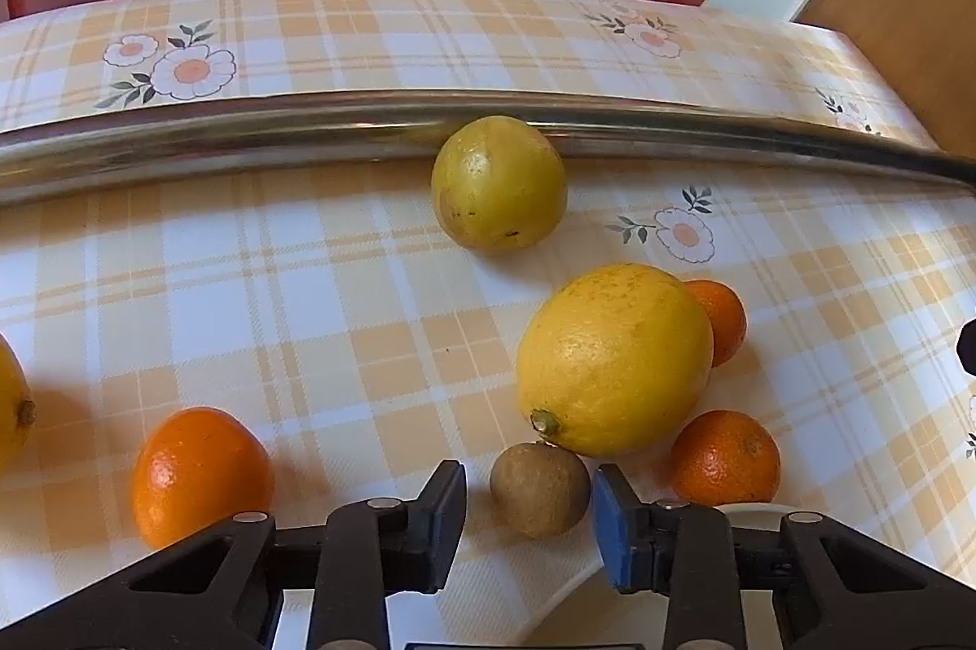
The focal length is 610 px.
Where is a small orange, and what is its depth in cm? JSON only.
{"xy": [204, 470], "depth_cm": 12.4}
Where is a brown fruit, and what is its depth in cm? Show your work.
Position in the image: (538, 480)
Endpoints: (539, 442), (539, 538)
Size in the image = 538 − 442 = 96 px
Real size ≈ 2.6 cm
Distance = focal length × real size / size in the image = 610 × 2.6 / 96 = 16.5 cm
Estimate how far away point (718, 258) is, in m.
0.264
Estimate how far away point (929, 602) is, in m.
0.061
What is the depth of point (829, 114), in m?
0.390
